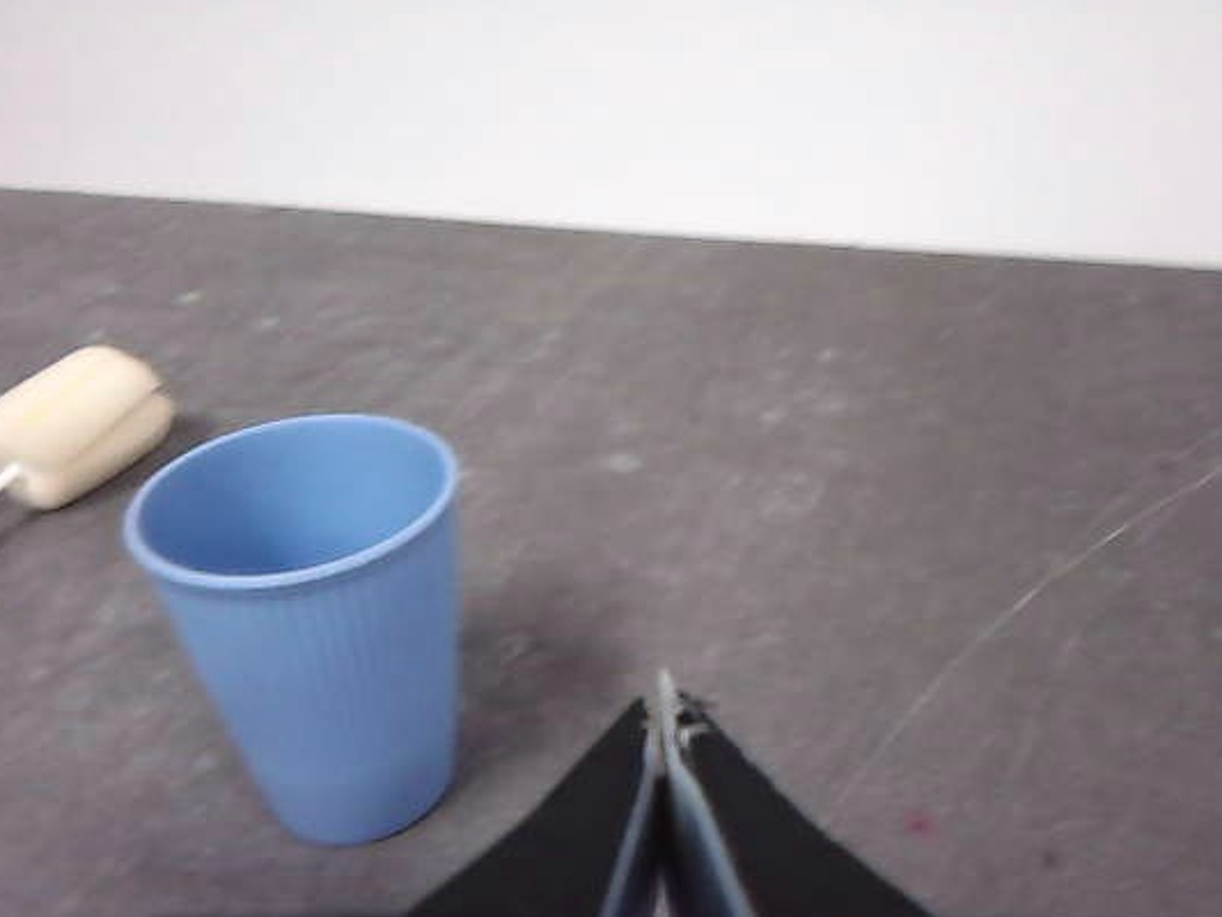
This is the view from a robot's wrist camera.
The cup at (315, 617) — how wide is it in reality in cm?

around 7.2 cm

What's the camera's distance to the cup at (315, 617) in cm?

around 25.3 cm

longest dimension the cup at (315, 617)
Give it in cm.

around 12.2 cm

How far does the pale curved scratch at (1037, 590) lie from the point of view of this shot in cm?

around 40.4 cm

